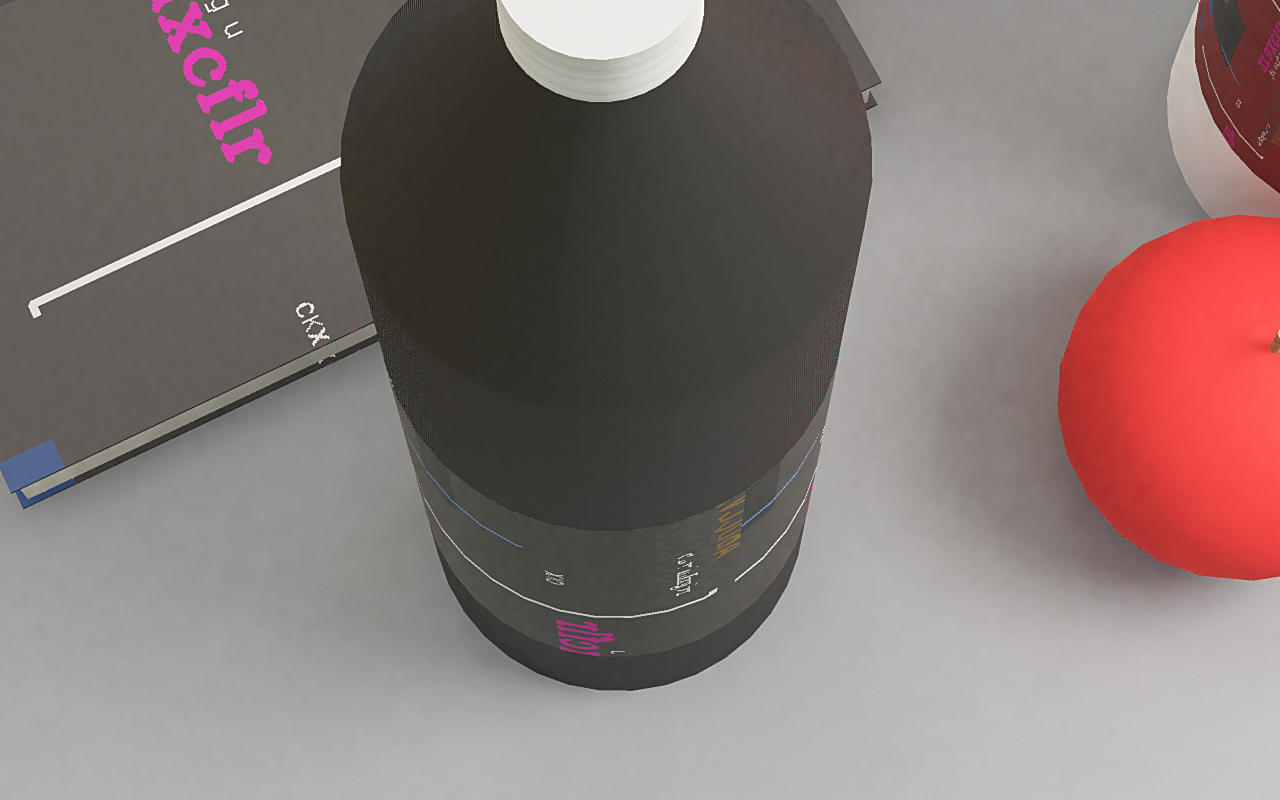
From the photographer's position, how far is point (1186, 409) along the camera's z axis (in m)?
0.667

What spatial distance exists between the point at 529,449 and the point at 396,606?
0.209 m

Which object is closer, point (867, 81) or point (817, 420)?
point (817, 420)

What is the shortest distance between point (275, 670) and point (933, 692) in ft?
0.504

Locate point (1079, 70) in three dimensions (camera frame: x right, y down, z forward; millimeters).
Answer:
(109, -81, 766)

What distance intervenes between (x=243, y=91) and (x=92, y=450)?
0.095 metres

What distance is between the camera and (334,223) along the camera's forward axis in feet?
2.422

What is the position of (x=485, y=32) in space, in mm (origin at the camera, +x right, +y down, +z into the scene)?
(-23, -55, 464)

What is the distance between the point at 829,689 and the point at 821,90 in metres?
0.254

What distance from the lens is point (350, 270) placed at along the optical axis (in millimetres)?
735

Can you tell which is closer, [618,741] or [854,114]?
[854,114]

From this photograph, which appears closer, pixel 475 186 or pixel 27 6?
pixel 475 186

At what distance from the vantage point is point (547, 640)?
2.232ft

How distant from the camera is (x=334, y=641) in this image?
2.381 ft

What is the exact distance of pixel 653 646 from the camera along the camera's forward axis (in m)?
0.677

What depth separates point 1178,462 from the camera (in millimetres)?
670

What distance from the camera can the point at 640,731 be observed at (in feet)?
2.360

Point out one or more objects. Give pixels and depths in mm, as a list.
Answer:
- bottle (610, 307): 482 mm
